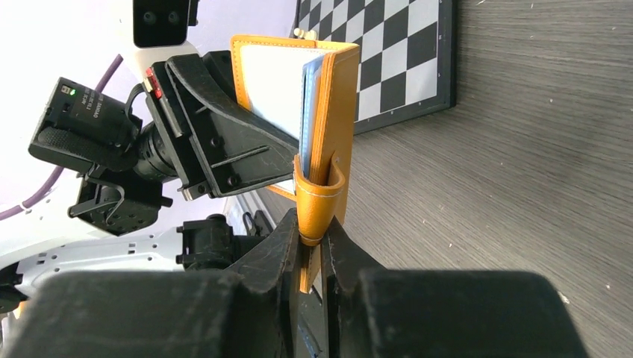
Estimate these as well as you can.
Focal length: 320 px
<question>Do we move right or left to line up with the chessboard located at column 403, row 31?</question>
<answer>right</answer>
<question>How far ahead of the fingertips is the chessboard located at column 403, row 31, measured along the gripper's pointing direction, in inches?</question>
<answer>9.5 inches</answer>
